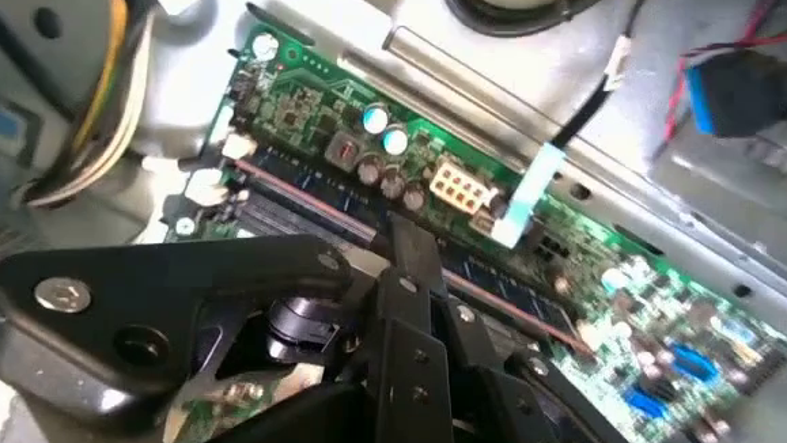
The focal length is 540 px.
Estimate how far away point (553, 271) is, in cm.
20.1
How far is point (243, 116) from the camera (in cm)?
18.3
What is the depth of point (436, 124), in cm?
19.1
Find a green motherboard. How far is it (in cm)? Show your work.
Location: (665, 353)
Opposite edges: (214, 126), (762, 382)
Size in pixels = √((762 - 214)² + (382 - 126)²) = 605 px
Real size ≈ 24.2 cm
Depth = focal length · real size / size in pixels = 540 · 24.2 / 605 = 21.6 cm
